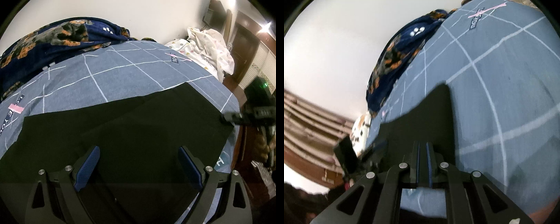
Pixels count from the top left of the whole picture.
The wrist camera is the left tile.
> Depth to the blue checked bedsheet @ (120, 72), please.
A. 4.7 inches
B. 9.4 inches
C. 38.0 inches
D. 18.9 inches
B
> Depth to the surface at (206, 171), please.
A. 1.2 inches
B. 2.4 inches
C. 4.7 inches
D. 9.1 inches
B
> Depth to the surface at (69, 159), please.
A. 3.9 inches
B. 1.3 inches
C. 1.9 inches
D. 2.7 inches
A
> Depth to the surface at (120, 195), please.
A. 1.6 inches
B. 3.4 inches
B
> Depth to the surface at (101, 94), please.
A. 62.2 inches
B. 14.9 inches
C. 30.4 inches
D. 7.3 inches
D
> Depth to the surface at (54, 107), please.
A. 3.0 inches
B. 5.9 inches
B
